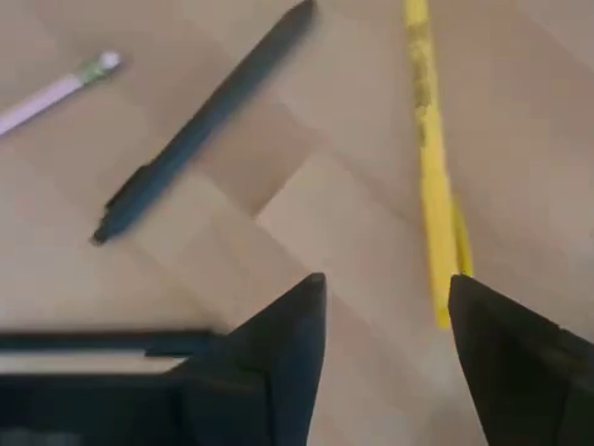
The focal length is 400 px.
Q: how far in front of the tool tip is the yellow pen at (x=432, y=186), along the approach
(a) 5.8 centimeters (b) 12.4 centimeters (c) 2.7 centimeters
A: a
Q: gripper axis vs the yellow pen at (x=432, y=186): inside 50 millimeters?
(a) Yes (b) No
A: a
